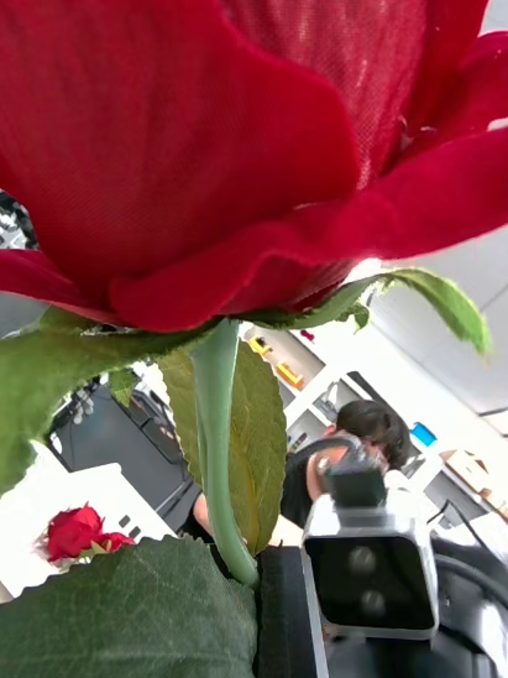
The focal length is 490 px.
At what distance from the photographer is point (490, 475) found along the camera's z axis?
5317mm

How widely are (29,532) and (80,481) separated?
0.087m

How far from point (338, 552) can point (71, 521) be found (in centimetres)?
60.3

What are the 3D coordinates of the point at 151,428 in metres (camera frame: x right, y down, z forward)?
(-1.075, 0.936, 5.131)

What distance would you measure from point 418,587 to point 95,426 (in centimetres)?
416.7

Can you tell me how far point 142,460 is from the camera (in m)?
4.295

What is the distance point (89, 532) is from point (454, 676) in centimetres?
60.5

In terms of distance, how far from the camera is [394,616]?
167 mm

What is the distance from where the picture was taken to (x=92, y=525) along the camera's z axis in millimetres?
685

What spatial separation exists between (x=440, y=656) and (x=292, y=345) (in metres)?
5.980

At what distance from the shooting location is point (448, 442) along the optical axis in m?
5.585

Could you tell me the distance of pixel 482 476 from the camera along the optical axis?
5285 millimetres

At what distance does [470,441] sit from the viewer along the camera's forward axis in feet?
18.315

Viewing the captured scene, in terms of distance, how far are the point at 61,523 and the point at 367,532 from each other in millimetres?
619

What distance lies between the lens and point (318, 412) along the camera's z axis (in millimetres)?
5800

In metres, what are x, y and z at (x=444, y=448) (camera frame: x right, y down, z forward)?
(2.161, 1.241, 5.544)

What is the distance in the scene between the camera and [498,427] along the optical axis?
5.664 meters

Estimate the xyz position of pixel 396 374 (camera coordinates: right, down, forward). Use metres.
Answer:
(1.735, 0.426, 5.944)
